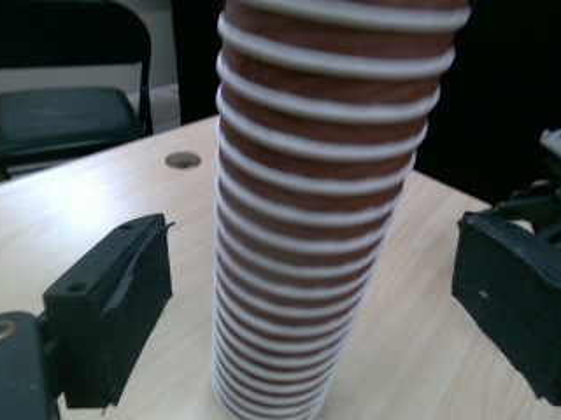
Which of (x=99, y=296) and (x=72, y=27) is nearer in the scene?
(x=99, y=296)

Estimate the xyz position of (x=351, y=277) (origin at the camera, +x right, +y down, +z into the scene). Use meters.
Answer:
(0.033, 0.031, 0.175)

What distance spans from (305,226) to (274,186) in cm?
2.1

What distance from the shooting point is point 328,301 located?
180 millimetres

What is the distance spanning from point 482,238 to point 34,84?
5.233ft

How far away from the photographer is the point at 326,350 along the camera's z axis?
212 mm

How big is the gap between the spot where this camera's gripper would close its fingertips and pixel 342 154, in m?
0.035

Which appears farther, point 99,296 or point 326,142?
point 326,142

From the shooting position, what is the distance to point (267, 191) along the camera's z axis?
0.149 meters

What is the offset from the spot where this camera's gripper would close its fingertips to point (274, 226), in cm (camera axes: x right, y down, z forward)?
(-1.1, -0.1, 4.2)

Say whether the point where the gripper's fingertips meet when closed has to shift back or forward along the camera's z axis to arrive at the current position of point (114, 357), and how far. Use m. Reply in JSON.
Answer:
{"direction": "back", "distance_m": 0.044}

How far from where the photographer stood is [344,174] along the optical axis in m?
0.138

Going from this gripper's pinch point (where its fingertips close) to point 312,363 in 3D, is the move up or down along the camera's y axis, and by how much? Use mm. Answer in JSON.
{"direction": "down", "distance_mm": 79}

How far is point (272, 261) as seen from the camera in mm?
166

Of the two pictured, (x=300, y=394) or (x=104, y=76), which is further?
(x=104, y=76)

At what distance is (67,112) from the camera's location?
3.619 feet

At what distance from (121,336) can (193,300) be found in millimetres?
279

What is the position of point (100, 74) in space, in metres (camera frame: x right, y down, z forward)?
(-0.705, -0.533, 1.476)

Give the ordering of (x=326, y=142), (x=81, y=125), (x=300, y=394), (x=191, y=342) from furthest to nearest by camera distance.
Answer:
(x=81, y=125) → (x=191, y=342) → (x=300, y=394) → (x=326, y=142)

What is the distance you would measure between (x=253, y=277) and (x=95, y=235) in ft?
0.917

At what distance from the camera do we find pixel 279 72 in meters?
0.123

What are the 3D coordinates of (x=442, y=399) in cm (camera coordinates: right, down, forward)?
(12.6, 14.8, 29.6)

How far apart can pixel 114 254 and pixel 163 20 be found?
1.927 metres

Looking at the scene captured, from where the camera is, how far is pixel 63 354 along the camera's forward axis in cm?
6.6

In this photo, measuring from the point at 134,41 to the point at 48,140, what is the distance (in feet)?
1.130

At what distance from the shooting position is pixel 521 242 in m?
0.081

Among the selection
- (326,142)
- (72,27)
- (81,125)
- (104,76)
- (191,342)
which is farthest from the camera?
(104,76)
